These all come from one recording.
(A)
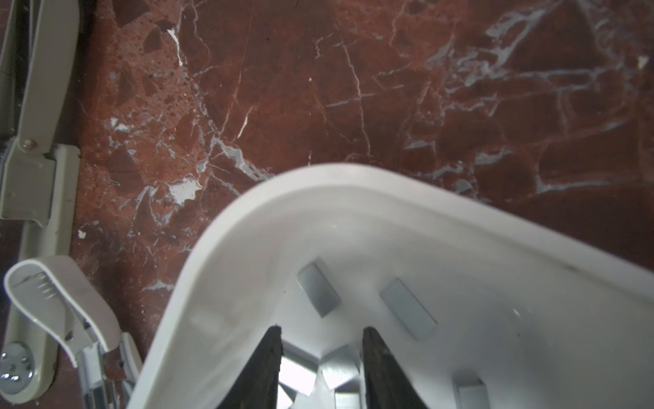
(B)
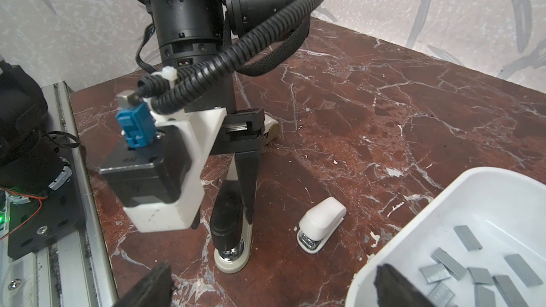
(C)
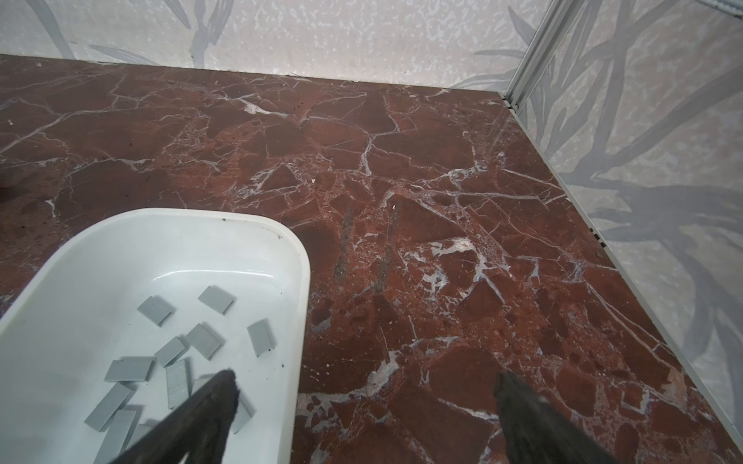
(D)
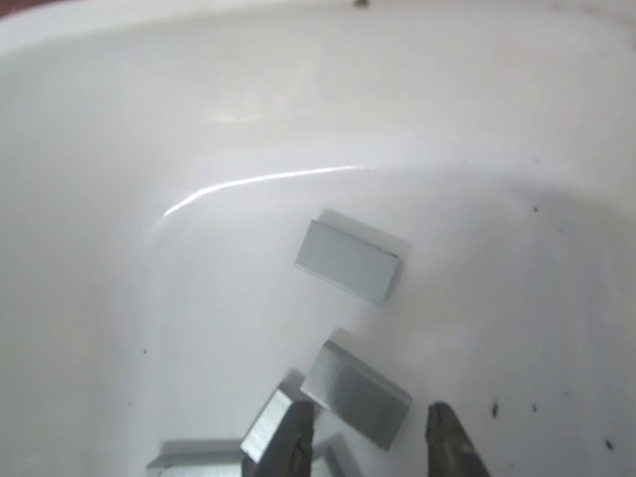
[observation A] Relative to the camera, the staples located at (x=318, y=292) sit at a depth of 0.121m.
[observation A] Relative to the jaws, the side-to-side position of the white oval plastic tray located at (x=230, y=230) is 0.025m to the left.
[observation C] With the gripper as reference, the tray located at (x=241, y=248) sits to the left.
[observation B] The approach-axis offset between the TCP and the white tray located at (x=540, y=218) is 0.106m.
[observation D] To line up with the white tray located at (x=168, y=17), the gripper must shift left.
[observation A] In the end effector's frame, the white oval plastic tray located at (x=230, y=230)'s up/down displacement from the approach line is 0.050m up.
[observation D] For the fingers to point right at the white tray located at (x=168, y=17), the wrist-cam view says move up.
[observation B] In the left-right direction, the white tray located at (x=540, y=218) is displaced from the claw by 0.263m to the right.
